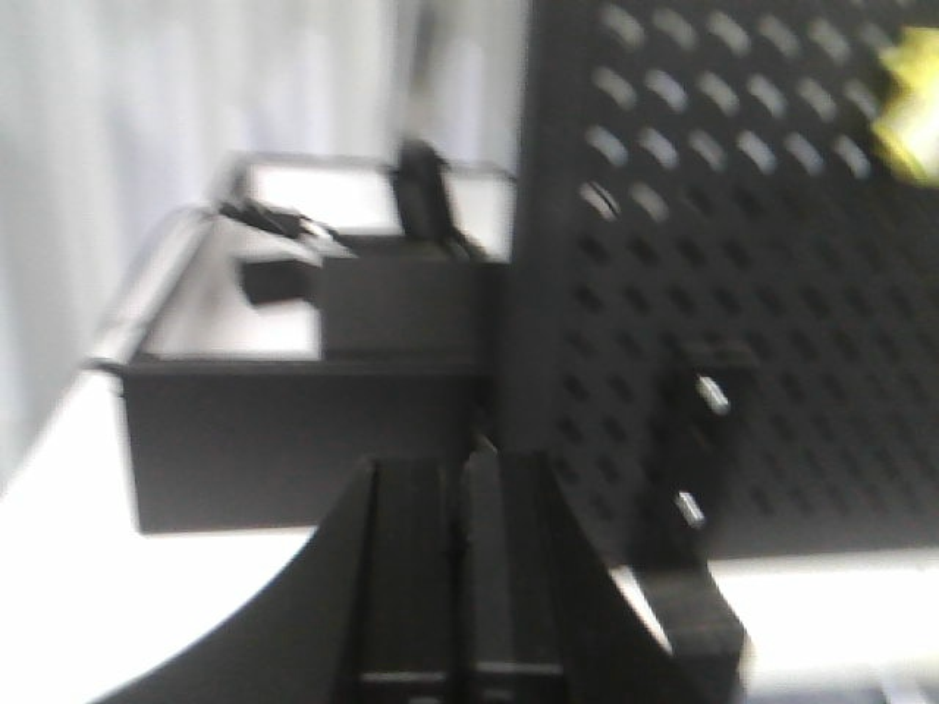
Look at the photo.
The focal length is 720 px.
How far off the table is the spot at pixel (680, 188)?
152 millimeters
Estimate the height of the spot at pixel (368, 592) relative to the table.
147 millimeters
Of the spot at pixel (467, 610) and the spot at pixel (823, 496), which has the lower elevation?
The spot at pixel (823, 496)
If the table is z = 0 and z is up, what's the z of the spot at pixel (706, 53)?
191 millimeters
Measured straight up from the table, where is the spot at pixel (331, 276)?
97 millimeters
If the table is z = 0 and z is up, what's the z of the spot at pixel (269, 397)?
61 millimeters
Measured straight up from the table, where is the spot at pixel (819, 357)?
96 millimeters
